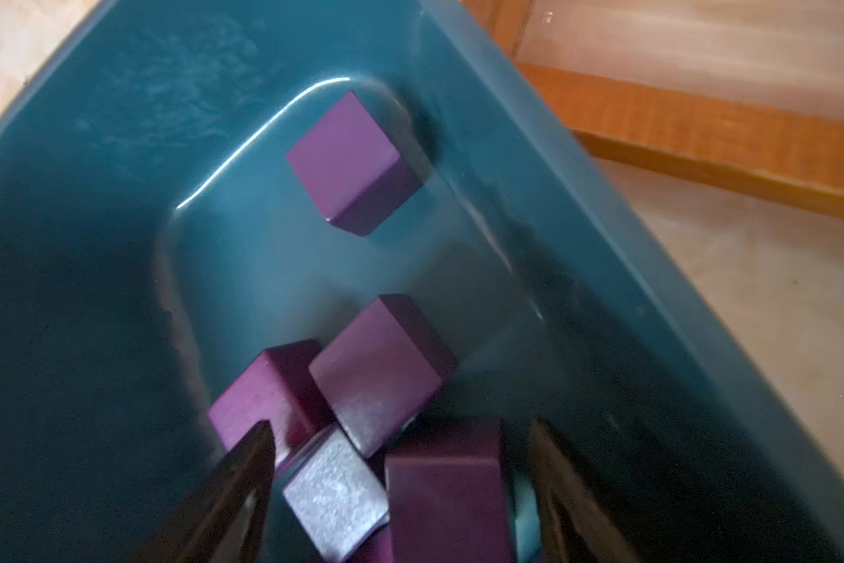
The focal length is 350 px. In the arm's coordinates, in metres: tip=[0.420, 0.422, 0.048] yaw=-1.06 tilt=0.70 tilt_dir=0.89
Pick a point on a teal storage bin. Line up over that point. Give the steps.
Teal storage bin: pixel (60, 266)
Spot straight below the gripper: (399, 442)
Gap right in the image ~ -0.129 m
Gap up in the image ~ 0.047 m
Image right, in the arm's axes = (cos(yaw), sin(yaw)) = (cos(-1.06), sin(-1.06)) = (0.489, -0.872)
Image up, in the arm's axes = (-sin(yaw), cos(yaw)) = (0.872, 0.489)
Move = gap right * image right + gap up * image up = -0.129 * (0.489, -0.872) + 0.047 * (0.872, 0.489) = (-0.022, 0.135) m
Goal = tip + move = (0.420, 0.422) + (-0.022, 0.135) = (0.398, 0.557) m
Length of the move = sqrt((-0.022)**2 + 0.135**2) = 0.137 m
Already lined up (within 0.02 m)? 0.137 >= 0.02, so no
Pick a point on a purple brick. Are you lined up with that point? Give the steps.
Purple brick: pixel (447, 497)
Spot straight below the gripper: (399, 442)
Gap right in the image ~ 0.014 m
Gap up in the image ~ -0.009 m
Image right, in the arm's axes = (cos(yaw), sin(yaw)) = (cos(-1.06), sin(-1.06)) = (0.489, -0.872)
Image up, in the arm's axes = (-sin(yaw), cos(yaw)) = (0.872, 0.489)
Move = gap right * image right + gap up * image up = 0.014 * (0.489, -0.872) + (-0.009) * (0.872, 0.489) = (-0.001, -0.017) m
Goal = tip + move = (0.420, 0.422) + (-0.001, -0.017) = (0.419, 0.405) m
Length of the move = sqrt((-0.001)**2 + (-0.017)**2) = 0.017 m
Lined up (within 0.02 m)? 0.017 < 0.02, so yes
